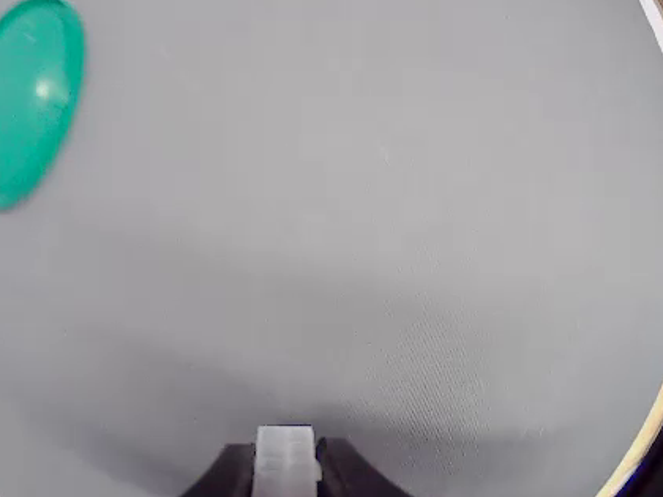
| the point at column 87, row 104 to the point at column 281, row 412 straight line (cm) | 10.9 |
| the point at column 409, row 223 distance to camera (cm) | 11.0 |
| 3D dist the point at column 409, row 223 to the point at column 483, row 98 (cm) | 4.0 |
